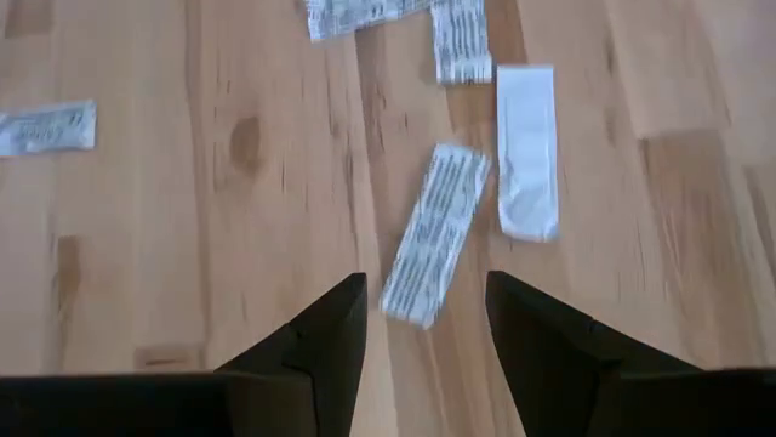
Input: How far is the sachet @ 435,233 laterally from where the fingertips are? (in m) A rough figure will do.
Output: right by 0.01
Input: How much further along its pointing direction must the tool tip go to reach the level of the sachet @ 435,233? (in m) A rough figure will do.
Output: 0.08
